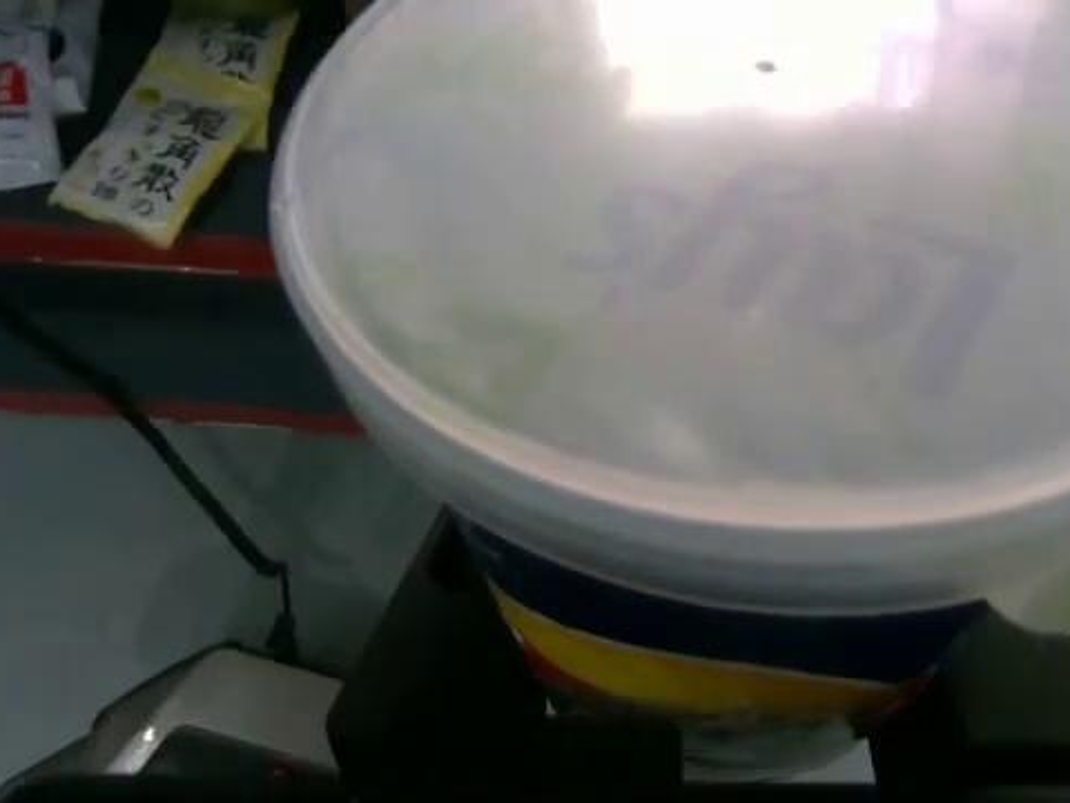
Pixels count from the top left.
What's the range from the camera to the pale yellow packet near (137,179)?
70 cm
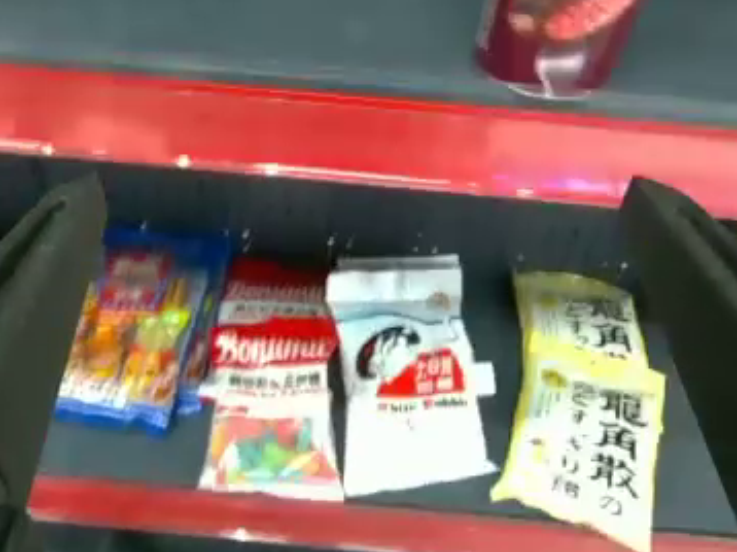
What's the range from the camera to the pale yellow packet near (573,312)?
74 cm
